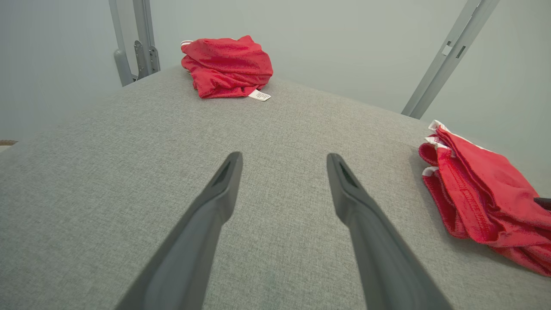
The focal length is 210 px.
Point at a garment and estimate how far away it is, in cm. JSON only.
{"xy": [226, 63], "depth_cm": 32.8}
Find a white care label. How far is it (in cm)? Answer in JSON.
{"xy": [257, 95], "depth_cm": 35.2}
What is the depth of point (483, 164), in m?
0.217
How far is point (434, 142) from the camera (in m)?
0.246
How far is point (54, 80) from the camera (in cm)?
52.6
